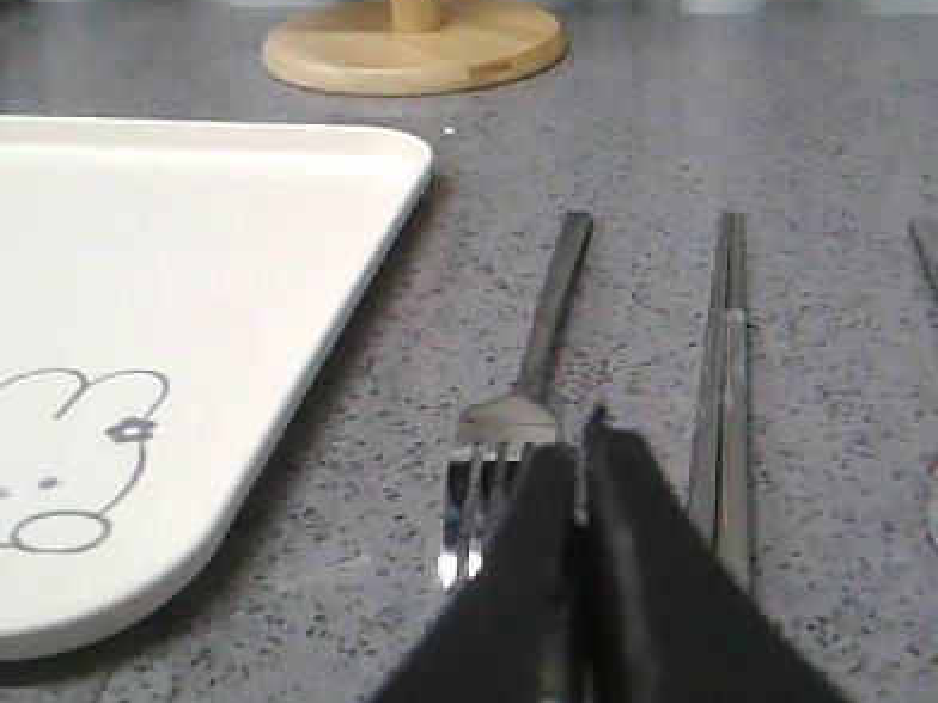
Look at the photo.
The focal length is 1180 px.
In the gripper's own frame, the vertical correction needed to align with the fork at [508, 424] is 2.7 inches down.
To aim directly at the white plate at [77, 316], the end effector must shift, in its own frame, down.
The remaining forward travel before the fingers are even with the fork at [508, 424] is 5.3 inches.
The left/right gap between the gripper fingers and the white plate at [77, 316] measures 5.8 inches left.
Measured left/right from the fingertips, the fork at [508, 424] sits 0.7 inches left.
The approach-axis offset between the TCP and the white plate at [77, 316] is 8.3 inches.
